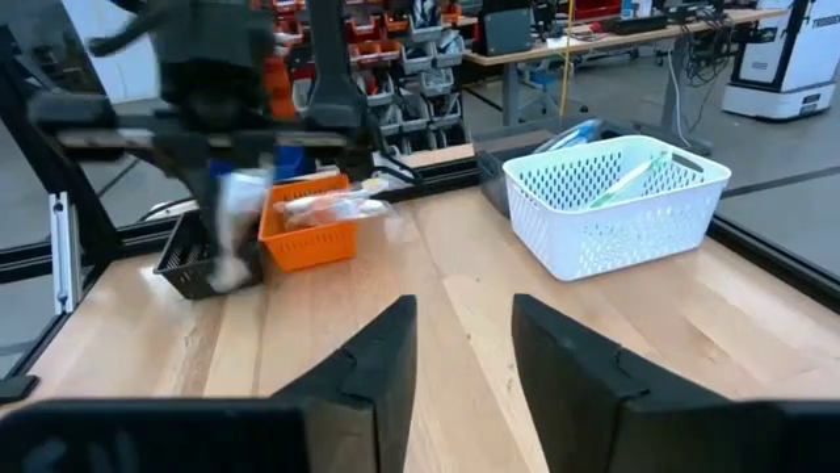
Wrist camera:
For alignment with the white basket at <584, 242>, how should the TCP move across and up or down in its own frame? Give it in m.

0.142 m right; 0.089 m down.

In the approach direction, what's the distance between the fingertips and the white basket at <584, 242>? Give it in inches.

10.9 in.

